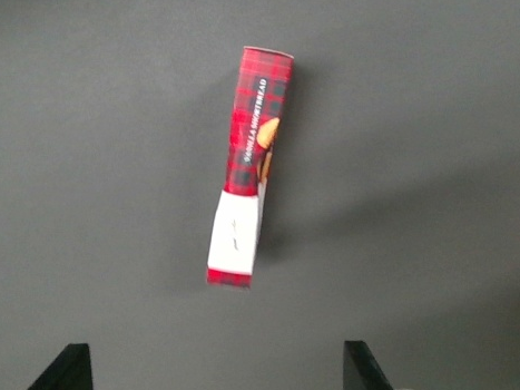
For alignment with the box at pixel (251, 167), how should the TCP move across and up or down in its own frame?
Right 0.7 inches; up 2.0 inches
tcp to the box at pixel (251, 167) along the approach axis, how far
Approx. 8.0 inches
